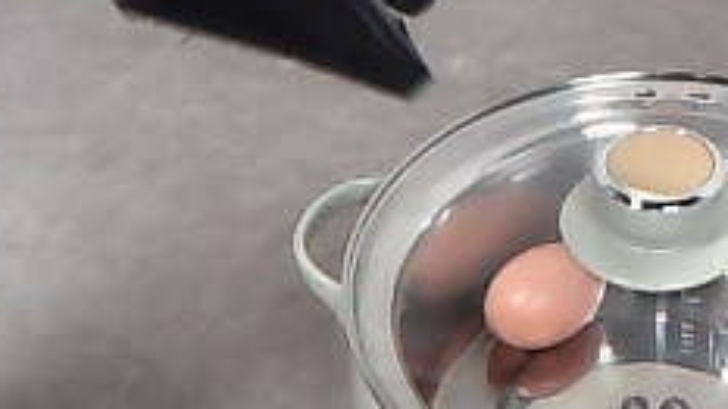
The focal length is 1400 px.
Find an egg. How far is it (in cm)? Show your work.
Position in the image: (542, 298)
Endpoints: (501, 266), (575, 333)
Size in pixels = sqrt((575 - 501)^2 + (333 - 266)^2) = 100 px
Real size ≈ 4.4 cm
Distance from the camera = focal length * real size / size in pixels = 1400 * 4.4 / 100 = 61.6 cm
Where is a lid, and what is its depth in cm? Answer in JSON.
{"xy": [723, 204], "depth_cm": 49.1}
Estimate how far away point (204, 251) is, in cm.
75.7
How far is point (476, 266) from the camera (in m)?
0.616
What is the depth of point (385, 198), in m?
0.574
